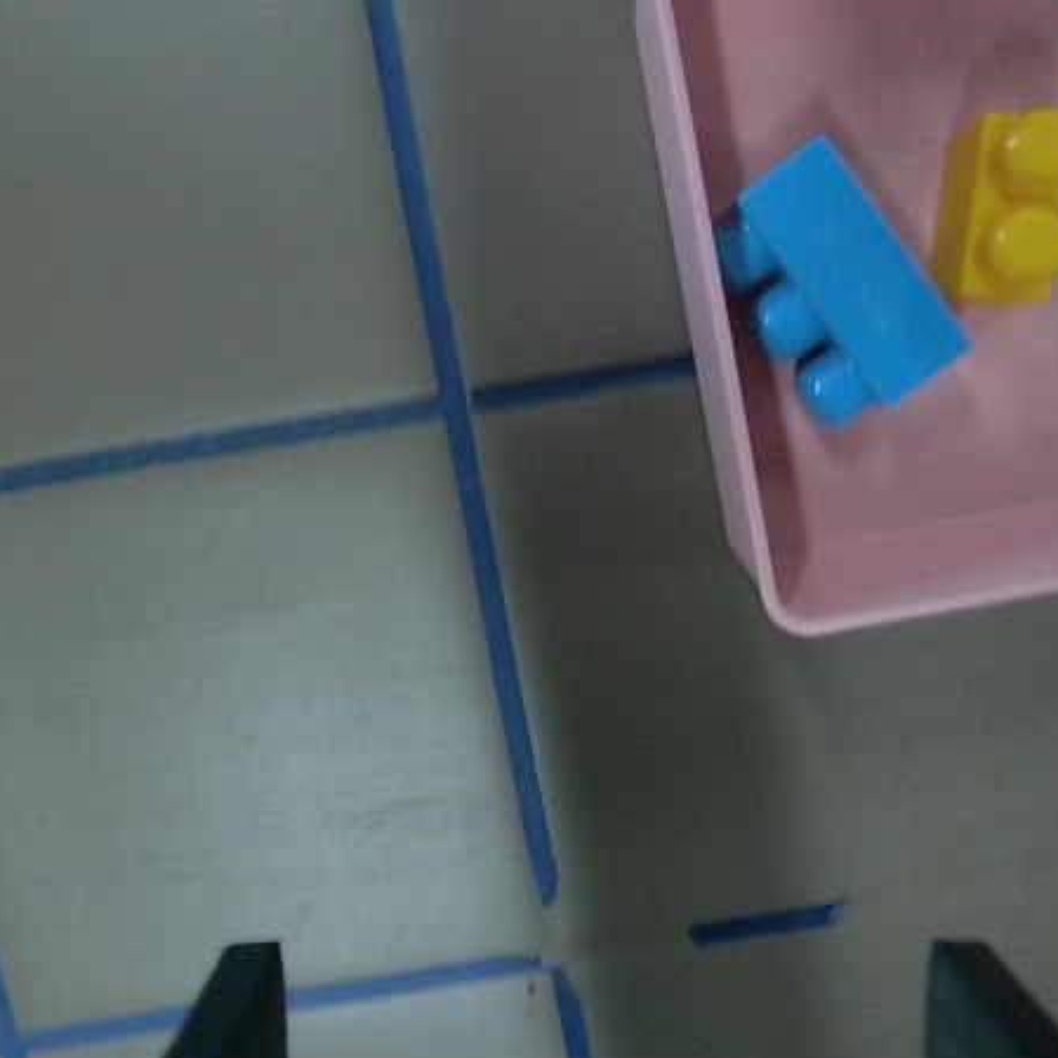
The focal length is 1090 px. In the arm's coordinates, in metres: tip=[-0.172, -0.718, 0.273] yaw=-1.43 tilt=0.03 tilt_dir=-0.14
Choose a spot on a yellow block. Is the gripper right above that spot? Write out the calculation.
Yellow block: at (1012, 166)
Where the gripper would land: (559, 655)
Error right in the picture ≈ 0.158 m
Error up in the picture ≈ 0.177 m
Picture right, in the arm's axes = (cos(yaw), sin(yaw)) = (cos(-1.43), sin(-1.43)) = (0.140, -0.990)
Picture up, in the arm's axes = (-sin(yaw), cos(yaw)) = (0.990, 0.140)
Move = error right × picture right + error up × picture up = 0.158 × (0.140, -0.990) + 0.177 × (0.990, 0.140) = (0.197, -0.132) m
Goal = tip + move = (-0.172, -0.718) + (0.197, -0.132) = (0.025, -0.850) m
Length of the move = √(0.197² + (-0.132)²) = 0.237 m
Lined up (within 0.02 m)? 0.237 ≥ 0.02, so no
